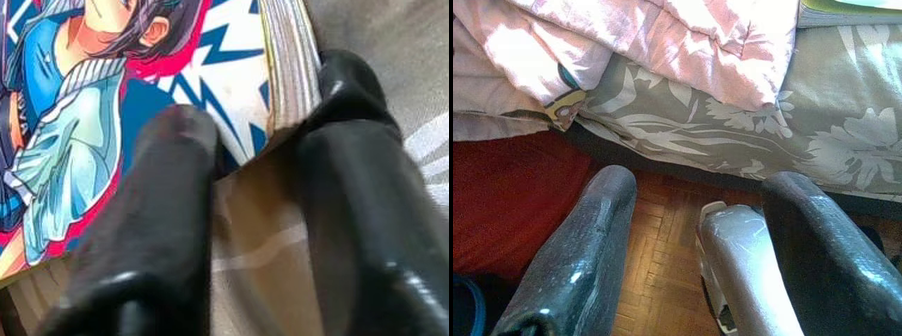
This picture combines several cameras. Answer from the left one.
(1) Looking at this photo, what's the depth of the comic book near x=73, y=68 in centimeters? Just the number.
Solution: 14.4
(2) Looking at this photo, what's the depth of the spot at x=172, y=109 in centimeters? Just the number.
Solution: 9.4
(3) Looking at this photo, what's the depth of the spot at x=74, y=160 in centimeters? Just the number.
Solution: 14.1
